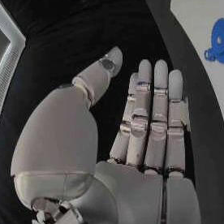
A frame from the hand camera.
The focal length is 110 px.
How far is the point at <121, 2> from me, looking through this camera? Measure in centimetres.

87.2 centimetres

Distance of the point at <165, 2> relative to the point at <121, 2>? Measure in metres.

0.798 metres

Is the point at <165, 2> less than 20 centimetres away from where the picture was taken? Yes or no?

no

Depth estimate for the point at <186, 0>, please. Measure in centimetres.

17.8 centimetres

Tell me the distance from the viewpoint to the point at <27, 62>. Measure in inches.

40.8 inches

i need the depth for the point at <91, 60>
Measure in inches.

31.5 inches

